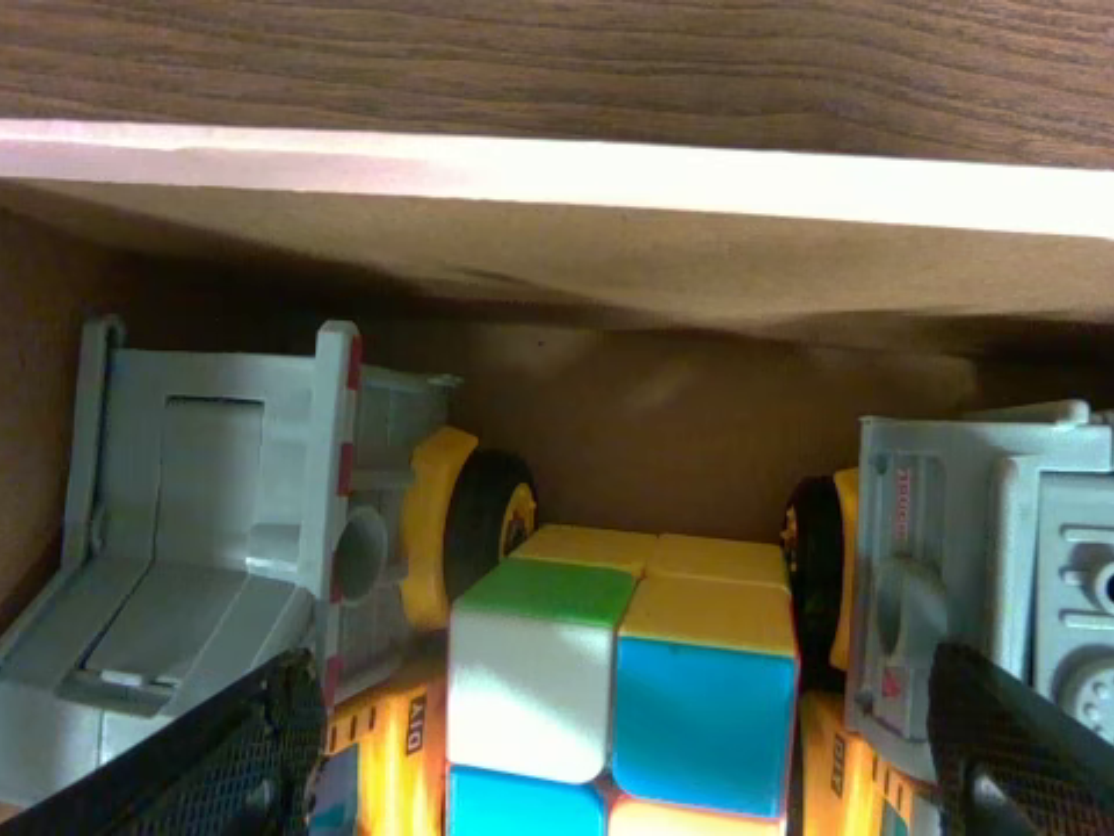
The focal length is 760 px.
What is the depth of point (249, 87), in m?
0.182
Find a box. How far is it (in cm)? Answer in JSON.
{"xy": [203, 221], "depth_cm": 9.1}
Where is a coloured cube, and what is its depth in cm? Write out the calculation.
Position in the image: (532, 635)
Endpoints: (515, 772), (548, 563)
Size in the image = sqrt((548 - 515)**2 + (772 - 563)**2) = 212 px
Real size ~ 3.3 cm
Depth = focal length * real size / size in the image = 760 * 3.3 / 212 = 11.8 cm
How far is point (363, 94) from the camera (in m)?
0.179
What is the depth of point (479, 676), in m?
0.110
